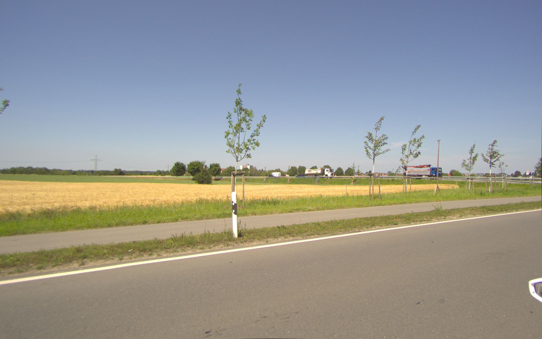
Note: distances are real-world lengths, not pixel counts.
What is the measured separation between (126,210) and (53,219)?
232cm

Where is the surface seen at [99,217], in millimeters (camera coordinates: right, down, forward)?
(-6470, 1665, 10373)

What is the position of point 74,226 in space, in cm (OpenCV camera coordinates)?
(-638, 168, 892)

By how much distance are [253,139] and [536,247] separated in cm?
1092

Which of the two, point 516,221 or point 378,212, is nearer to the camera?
point 516,221

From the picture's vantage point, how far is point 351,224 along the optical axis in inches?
305

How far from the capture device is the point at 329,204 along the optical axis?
15.2 meters

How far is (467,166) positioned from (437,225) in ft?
118

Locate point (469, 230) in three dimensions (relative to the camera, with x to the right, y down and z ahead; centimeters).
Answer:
(511, 146, 723)

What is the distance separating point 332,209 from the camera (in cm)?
1281

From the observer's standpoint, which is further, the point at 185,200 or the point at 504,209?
the point at 185,200

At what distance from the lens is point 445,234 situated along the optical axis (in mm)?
6699

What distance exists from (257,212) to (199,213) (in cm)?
246

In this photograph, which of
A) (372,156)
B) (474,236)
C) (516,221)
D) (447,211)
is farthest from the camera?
(372,156)

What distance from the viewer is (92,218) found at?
10220 millimetres

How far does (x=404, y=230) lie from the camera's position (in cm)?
704

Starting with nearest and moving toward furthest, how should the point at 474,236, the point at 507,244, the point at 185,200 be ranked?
1. the point at 507,244
2. the point at 474,236
3. the point at 185,200

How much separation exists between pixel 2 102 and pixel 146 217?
19.4ft

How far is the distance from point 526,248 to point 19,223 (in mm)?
13655

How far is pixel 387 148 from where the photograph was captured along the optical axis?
19112 mm

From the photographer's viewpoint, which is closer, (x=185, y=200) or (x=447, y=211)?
(x=447, y=211)

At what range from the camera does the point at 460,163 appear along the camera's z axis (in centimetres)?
3651

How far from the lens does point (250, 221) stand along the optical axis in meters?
9.69
